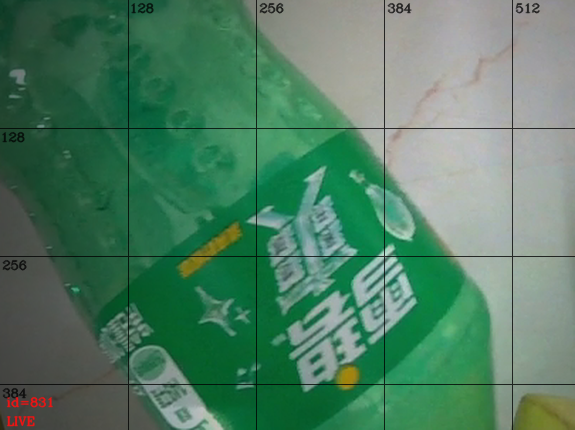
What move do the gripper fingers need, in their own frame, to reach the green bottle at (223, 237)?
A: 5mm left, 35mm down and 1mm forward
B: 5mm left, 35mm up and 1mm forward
B

